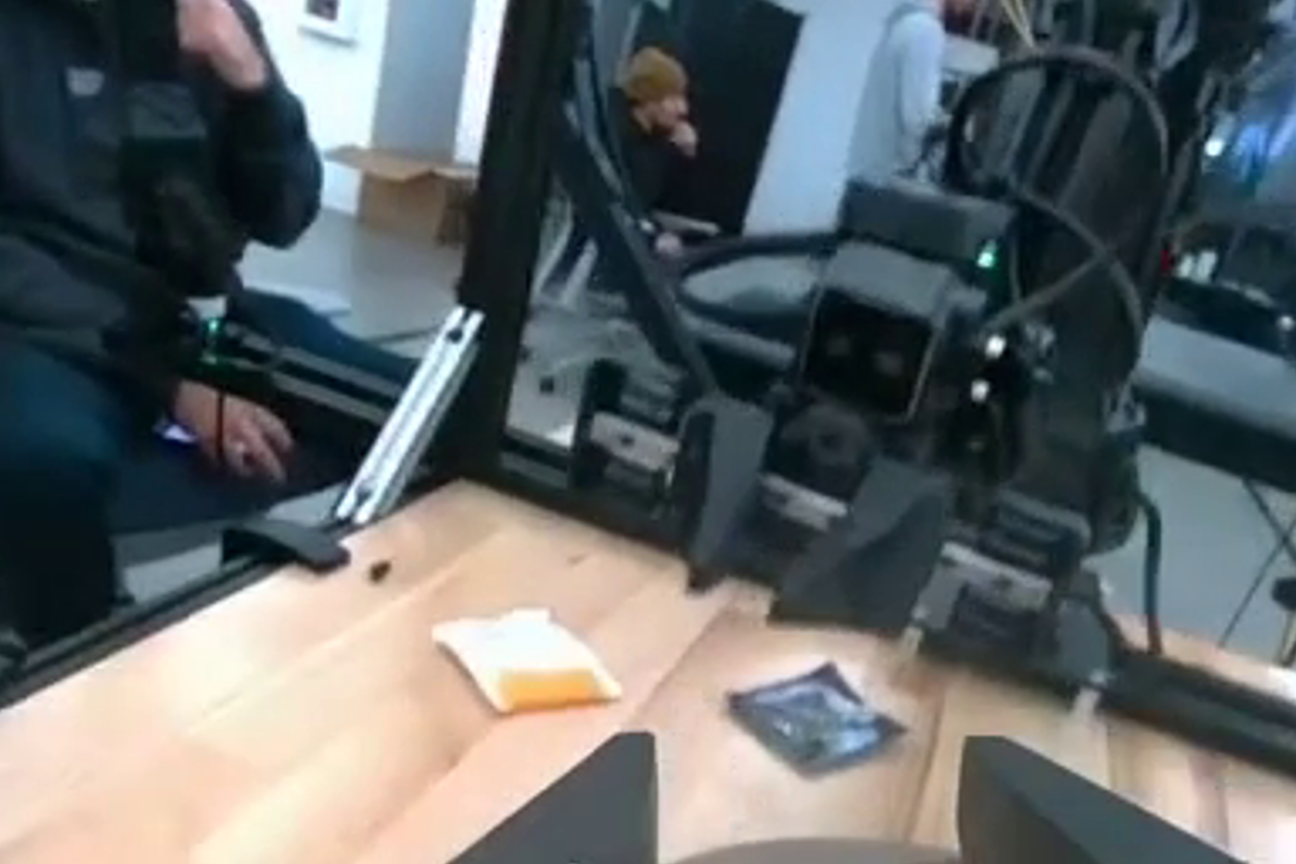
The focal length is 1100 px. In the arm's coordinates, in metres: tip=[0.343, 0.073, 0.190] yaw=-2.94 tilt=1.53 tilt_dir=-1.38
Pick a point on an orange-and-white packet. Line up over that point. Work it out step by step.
Orange-and-white packet: at (538, 669)
Spot straight below the gripper: below the picture
Error right in the picture ≈ -0.046 m
Error up in the picture ≈ 0.373 m
Picture right, in the arm's axes = (cos(yaw), sin(yaw)) = (cos(-2.94), sin(-2.94)) = (-0.980, -0.200)
Picture up, in the arm's axes = (-sin(yaw), cos(yaw)) = (0.200, -0.980)
Move = error right × picture right + error up × picture up = -0.046 × (-0.980, -0.200) + 0.373 × (0.200, -0.980) = (0.120, -0.356) m
Goal = tip + move = (0.343, 0.073) + (0.120, -0.356) = (0.463, -0.283) m
Length of the move = √(0.120² + (-0.356)²) = 0.376 m
Lined up before moving (within 0.02 m)? 0.376 ≥ 0.02, so no
